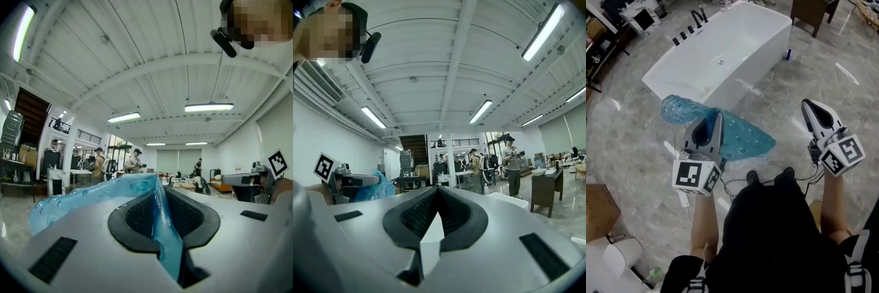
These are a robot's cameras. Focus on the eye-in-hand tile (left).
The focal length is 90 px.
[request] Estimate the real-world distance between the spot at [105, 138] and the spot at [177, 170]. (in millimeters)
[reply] 5636 mm
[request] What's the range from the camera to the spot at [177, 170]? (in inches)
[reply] 199.8 in
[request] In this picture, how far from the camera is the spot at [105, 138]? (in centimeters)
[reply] 646.0 cm
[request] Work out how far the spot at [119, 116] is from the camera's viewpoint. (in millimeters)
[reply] 2553 mm
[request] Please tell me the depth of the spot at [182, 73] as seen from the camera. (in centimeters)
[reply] 126.8 cm
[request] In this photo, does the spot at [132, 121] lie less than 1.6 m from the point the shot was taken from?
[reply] No
